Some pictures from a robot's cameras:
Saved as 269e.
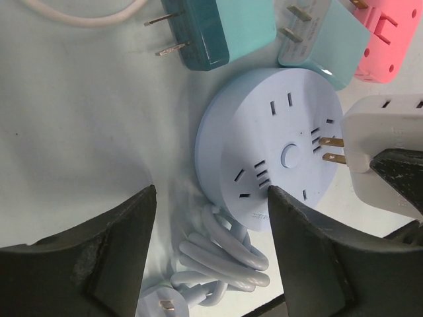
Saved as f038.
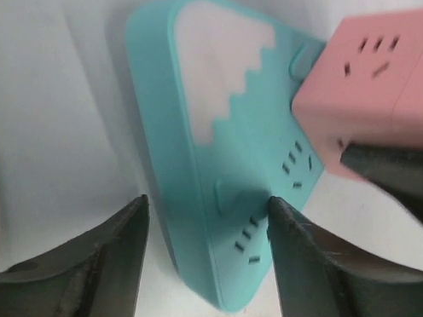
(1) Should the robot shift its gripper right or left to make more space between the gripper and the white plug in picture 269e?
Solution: left
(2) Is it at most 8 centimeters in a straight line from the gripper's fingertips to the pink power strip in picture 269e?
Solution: no
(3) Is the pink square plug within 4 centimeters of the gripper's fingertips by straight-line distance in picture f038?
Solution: no
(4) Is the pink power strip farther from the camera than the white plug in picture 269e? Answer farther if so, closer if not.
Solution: farther
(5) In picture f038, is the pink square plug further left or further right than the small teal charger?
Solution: right
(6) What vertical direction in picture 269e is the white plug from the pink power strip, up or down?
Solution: down
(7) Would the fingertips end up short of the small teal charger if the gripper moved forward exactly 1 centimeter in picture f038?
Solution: yes
